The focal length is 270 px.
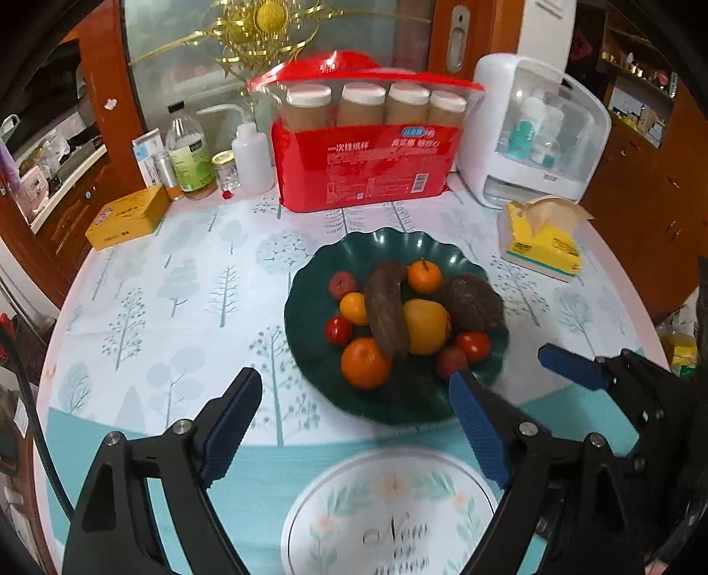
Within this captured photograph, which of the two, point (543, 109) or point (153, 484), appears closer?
point (153, 484)

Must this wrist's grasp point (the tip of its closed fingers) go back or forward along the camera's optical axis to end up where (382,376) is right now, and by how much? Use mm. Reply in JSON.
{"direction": "forward", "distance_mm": 101}

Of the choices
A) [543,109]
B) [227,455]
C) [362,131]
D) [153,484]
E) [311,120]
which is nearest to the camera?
[227,455]

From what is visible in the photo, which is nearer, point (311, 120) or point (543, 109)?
point (311, 120)

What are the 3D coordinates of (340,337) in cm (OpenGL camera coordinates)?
(-1.2, -3.7, -26.2)

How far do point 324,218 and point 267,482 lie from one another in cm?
35.3

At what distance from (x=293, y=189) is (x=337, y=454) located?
1.102 feet

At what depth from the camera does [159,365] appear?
0.252m

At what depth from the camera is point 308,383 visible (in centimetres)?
25.4

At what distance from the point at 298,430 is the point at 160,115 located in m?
0.625

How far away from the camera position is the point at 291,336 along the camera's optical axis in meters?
0.256

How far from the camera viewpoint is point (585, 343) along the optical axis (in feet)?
0.911

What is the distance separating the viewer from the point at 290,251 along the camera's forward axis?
13.94 inches

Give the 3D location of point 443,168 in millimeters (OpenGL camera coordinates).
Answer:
(146, 212, -385)

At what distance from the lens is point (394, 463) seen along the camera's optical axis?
21.1cm

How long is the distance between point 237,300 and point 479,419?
293mm

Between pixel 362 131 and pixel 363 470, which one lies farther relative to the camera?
pixel 362 131

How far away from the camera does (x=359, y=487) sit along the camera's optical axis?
19.8 centimetres

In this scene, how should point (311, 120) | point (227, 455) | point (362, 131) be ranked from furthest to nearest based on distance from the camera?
1. point (362, 131)
2. point (311, 120)
3. point (227, 455)

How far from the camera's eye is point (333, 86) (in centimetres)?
25.5

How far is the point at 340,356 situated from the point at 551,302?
308mm

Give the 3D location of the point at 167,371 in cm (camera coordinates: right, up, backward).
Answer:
(-20.9, -8.1, -24.9)

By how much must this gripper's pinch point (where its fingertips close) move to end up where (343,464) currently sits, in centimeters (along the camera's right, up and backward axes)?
(-0.8, -11.1, -8.0)

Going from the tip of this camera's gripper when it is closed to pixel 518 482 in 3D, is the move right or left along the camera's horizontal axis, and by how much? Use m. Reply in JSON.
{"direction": "right", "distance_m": 0.044}

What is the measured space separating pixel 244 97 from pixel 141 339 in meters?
0.474

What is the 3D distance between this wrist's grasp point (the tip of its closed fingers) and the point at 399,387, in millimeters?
134

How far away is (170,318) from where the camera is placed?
288 millimetres
